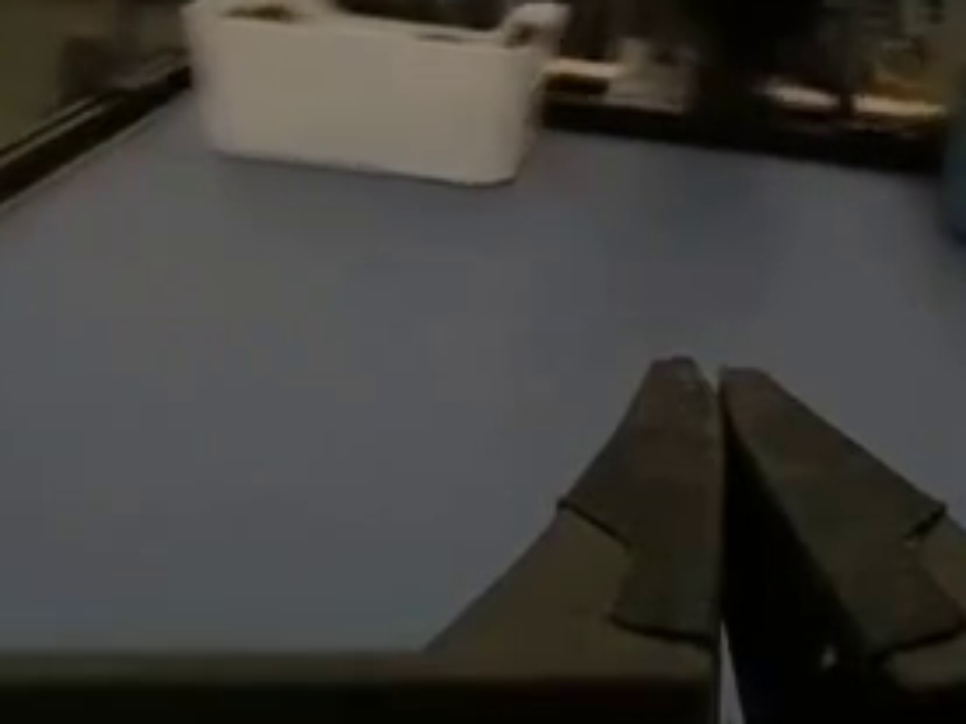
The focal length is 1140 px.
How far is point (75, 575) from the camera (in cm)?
32.6
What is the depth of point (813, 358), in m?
0.490
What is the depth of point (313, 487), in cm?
37.5
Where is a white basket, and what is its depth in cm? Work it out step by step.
Pixel: (330, 85)
Edge pixels: (192, 53), (536, 96)
Apparent size = √((536 − 192)² + (96 − 53)²) = 347 px
Physical size ≈ 19.1 cm
Depth = focal length × physical size / apparent size = 1140 × 19.1 / 347 = 62.7 cm
